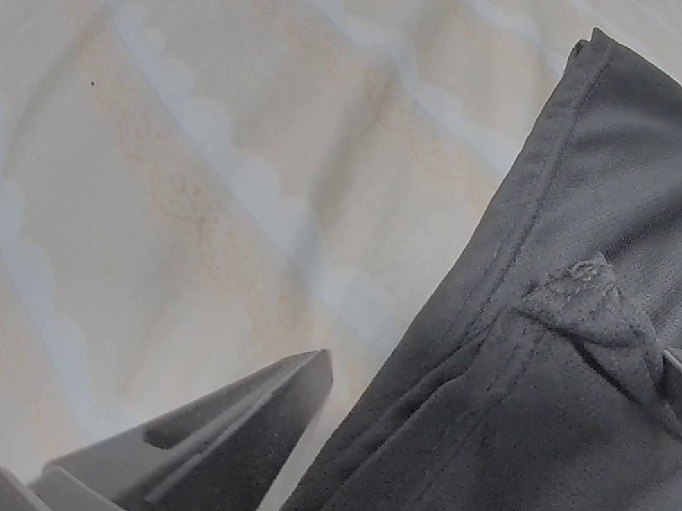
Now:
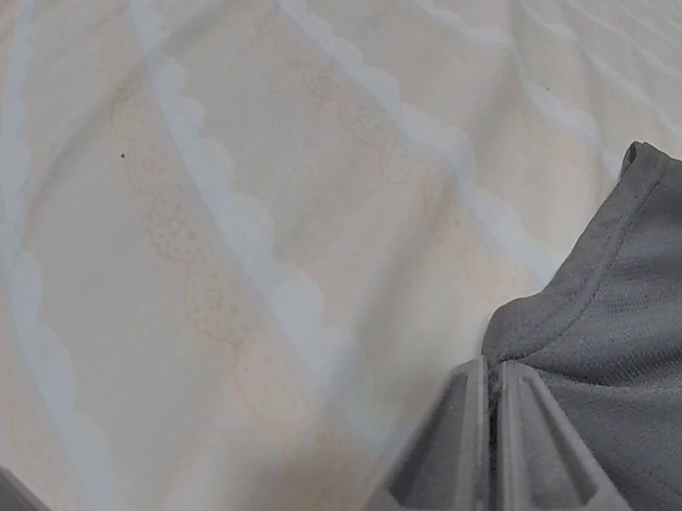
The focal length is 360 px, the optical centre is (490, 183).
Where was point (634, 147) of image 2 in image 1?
[579, 44]
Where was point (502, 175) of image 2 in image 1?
[445, 69]
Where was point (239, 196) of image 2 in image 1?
[200, 100]
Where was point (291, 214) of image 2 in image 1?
[248, 109]
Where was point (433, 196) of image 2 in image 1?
[379, 87]
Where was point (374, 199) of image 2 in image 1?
[324, 92]
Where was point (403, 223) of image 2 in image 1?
[351, 110]
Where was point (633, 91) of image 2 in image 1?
[577, 3]
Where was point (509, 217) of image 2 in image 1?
[453, 103]
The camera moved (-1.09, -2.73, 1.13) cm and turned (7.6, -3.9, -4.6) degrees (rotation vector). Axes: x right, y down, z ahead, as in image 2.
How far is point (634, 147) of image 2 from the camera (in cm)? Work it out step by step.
In image 1: (579, 44)
Lens distortion: too large to triangulate
Estimated depth ≈ 18.2 cm
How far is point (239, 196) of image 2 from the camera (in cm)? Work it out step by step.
In image 1: (200, 100)
Lens distortion: too large to triangulate
Estimated depth ≈ 10.5 cm
